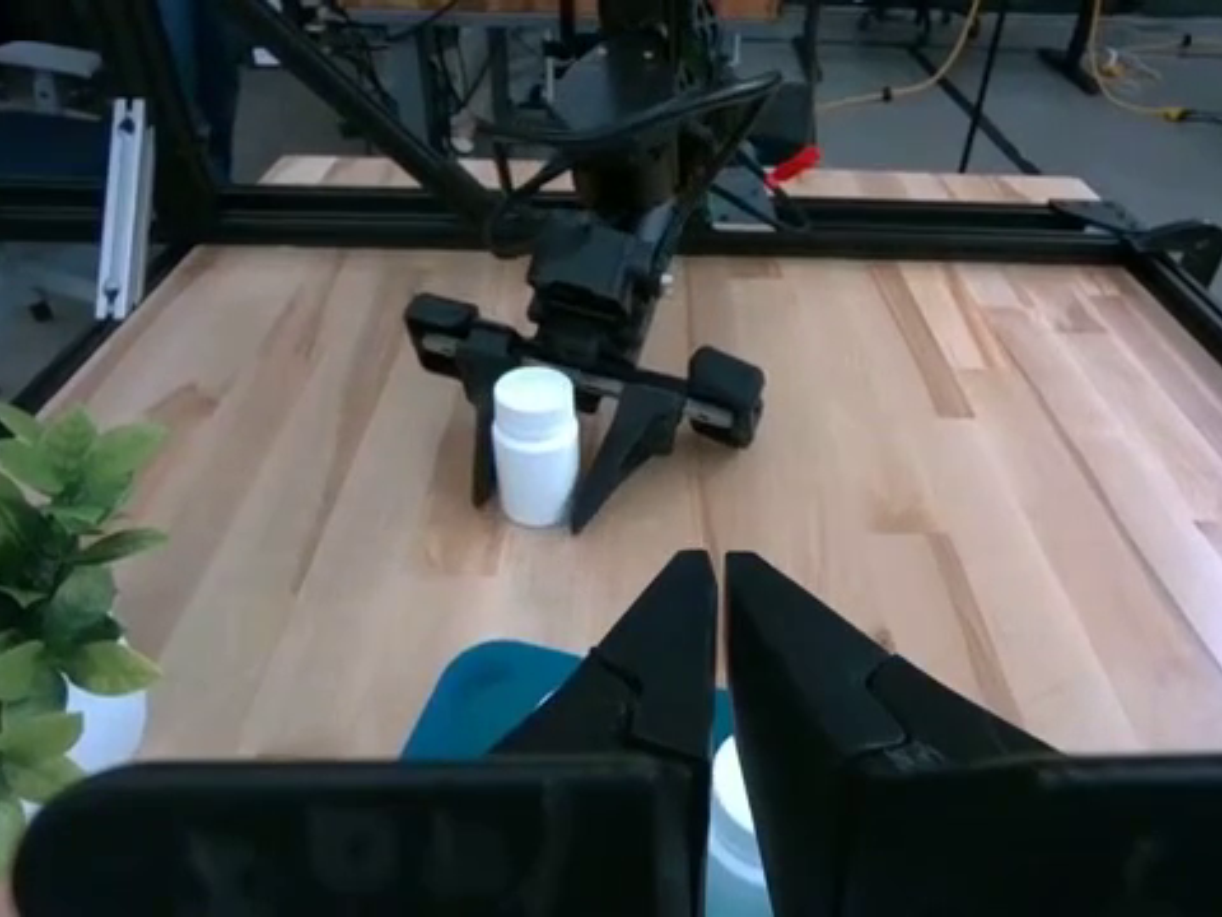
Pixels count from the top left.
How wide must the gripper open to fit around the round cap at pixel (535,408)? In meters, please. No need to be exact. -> Approx. 0.04m.
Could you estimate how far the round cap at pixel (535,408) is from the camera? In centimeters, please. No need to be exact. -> Approx. 37cm.
